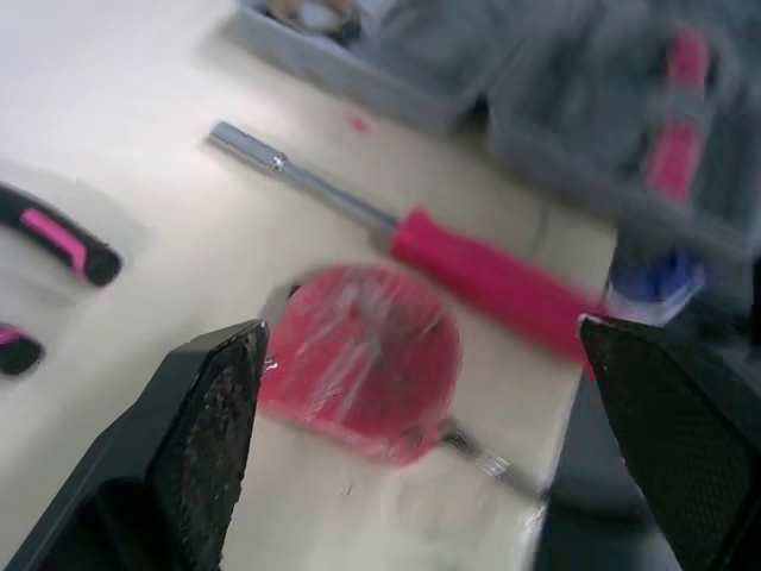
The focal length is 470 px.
The width of the tape measure is 5.6 centimeters.
The depth of the tape measure is 13.6 centimeters.
